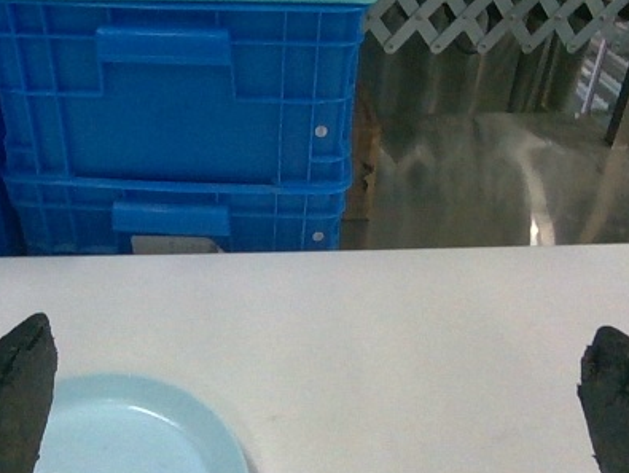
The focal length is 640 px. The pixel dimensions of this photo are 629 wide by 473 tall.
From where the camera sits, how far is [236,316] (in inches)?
19.48

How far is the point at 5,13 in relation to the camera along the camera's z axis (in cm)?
46.4

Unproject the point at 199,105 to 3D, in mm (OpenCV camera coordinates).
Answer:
(-95, -108, 521)

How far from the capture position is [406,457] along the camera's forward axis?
1.304 feet

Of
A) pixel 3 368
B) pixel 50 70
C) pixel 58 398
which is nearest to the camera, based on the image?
pixel 3 368

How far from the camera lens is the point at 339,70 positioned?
0.516 metres

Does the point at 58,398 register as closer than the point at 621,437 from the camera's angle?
No

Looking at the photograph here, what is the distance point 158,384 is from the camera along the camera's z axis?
40.9 centimetres

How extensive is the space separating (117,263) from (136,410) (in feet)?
0.543

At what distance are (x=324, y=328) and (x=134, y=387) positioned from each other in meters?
0.148

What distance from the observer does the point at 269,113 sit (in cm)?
53.2

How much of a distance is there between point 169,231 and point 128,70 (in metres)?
0.150

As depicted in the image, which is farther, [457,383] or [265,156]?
[265,156]

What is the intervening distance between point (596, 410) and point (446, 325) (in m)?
0.407

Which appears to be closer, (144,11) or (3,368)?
(3,368)

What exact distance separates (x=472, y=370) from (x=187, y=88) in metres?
0.306

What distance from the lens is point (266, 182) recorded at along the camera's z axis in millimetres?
568

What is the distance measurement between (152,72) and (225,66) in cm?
6.0

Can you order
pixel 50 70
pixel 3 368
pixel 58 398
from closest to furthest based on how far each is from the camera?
pixel 3 368, pixel 58 398, pixel 50 70

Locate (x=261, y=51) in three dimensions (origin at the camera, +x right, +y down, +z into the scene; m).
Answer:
(-0.042, -0.146, 0.498)

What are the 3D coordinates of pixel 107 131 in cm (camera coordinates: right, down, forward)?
(-17.6, -8.9, 52.9)

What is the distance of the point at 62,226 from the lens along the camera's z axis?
57.7 centimetres

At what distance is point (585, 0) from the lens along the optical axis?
1.424 m
